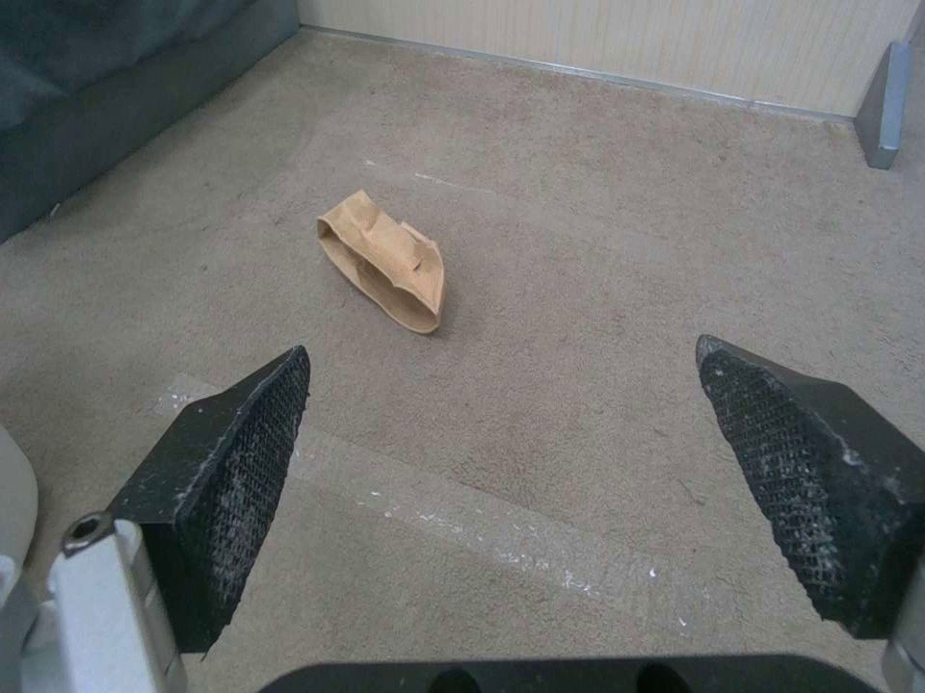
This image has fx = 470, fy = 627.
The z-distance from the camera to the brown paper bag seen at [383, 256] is 56.4 centimeters.
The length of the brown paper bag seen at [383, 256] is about 18.3 centimeters.
